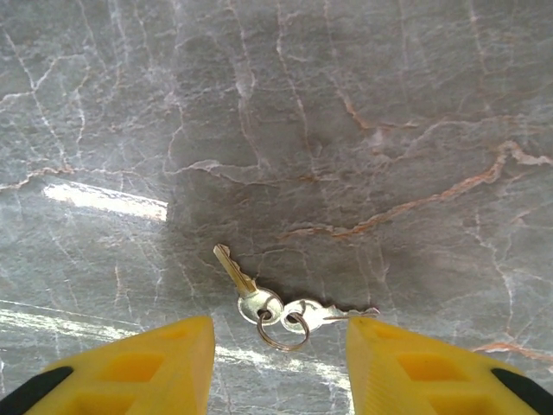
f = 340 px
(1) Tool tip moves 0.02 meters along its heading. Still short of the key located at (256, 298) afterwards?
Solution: no
